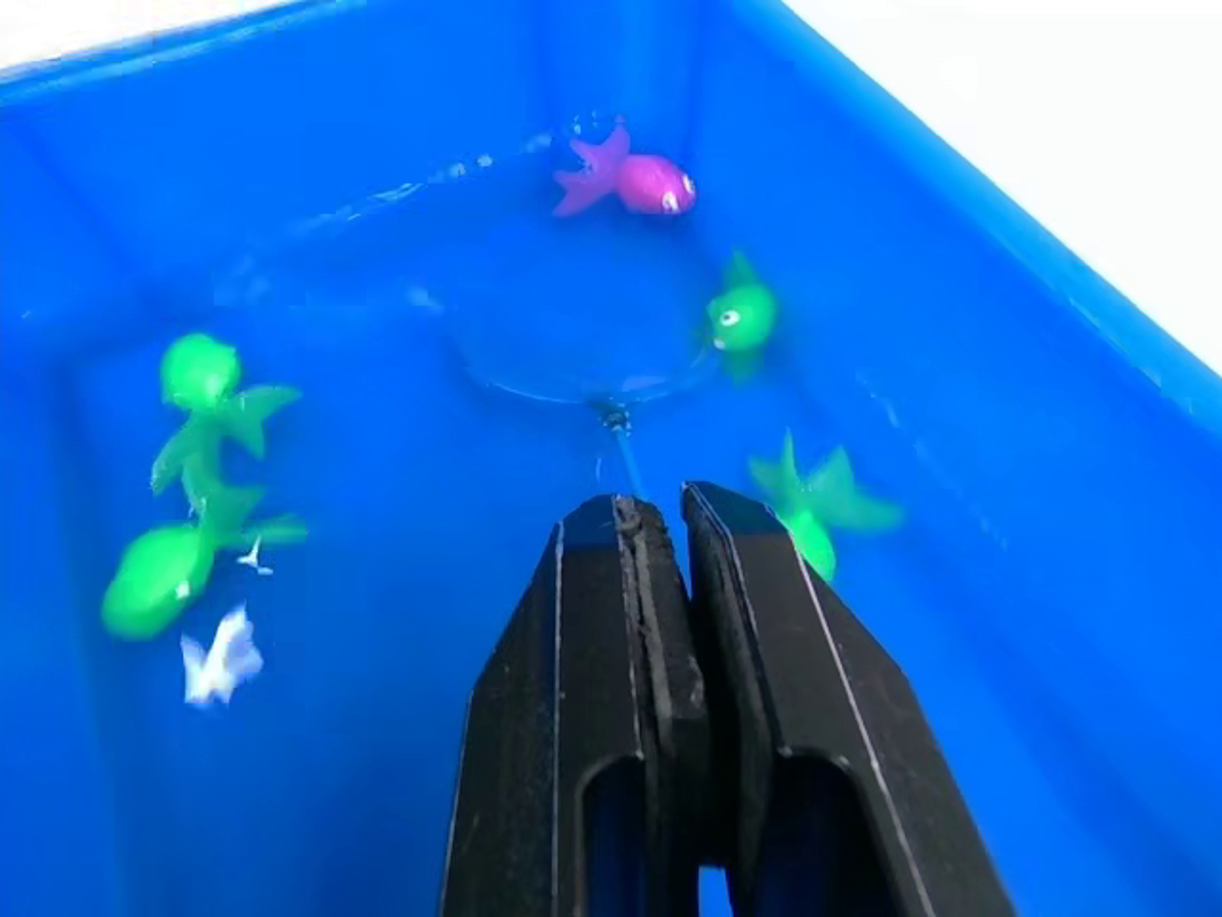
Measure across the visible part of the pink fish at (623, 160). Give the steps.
Physical span ≈ 2.0 cm
Edges: (623, 126), (624, 205)
Span in pixels = √((624 − 623)² + (205 − 126)²) = 79 px
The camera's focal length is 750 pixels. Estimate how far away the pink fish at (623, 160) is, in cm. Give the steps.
Depth = focal length × physical span / span in pixels = 750 × 2.0 / 79 = 19.0 cm
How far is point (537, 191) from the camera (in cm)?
20.4
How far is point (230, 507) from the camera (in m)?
0.157
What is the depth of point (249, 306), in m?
0.189
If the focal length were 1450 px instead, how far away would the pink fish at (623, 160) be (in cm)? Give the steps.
Depth = focal length × physical span / span in pixels = 1450 × 2.0 / 79 = 36.7 cm
